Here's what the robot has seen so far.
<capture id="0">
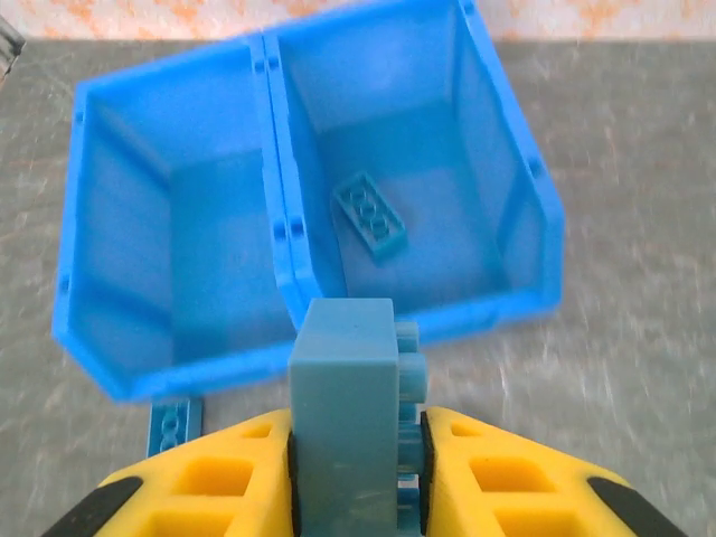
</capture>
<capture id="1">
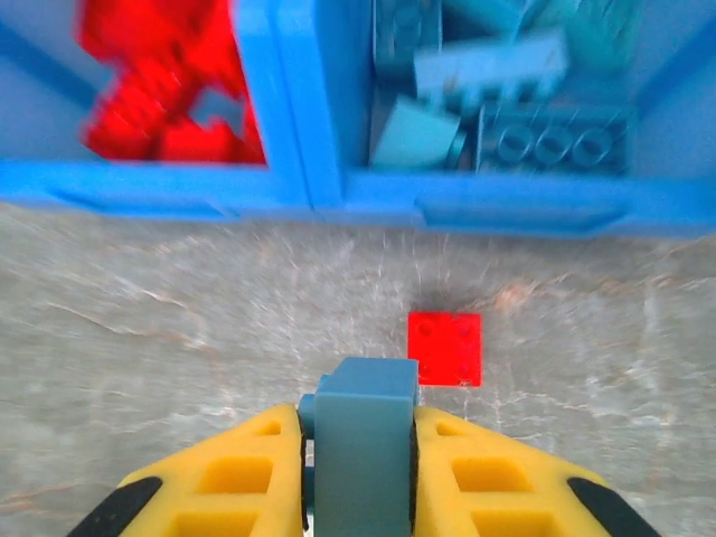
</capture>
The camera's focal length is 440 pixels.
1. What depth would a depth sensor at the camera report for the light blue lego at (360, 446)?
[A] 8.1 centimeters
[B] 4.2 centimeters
[A] 8.1 centimeters
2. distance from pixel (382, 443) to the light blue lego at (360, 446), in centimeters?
0.4 centimeters
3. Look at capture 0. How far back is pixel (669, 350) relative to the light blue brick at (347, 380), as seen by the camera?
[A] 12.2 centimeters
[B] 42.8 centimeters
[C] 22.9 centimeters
[C] 22.9 centimeters
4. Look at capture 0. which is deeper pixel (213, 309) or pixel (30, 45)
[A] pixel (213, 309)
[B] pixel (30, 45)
[B] pixel (30, 45)
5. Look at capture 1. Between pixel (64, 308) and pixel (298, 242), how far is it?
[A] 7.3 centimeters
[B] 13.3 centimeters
[B] 13.3 centimeters
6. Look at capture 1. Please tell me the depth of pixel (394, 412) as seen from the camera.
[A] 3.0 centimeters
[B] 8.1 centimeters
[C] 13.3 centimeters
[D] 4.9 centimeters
[B] 8.1 centimeters
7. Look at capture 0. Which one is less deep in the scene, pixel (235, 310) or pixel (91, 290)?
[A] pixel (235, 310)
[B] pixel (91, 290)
[B] pixel (91, 290)
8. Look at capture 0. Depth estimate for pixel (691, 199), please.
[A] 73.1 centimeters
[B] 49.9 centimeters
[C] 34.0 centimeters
[C] 34.0 centimeters
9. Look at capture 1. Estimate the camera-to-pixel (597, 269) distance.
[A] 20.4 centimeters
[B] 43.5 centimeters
[A] 20.4 centimeters
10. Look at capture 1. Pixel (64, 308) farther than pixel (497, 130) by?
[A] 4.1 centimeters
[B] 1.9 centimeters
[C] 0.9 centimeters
[A] 4.1 centimeters
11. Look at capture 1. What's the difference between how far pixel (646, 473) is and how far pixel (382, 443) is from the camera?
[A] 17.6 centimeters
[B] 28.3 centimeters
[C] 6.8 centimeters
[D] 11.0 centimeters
[D] 11.0 centimeters
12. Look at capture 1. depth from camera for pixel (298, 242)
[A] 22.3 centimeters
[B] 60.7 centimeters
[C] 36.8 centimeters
[A] 22.3 centimeters
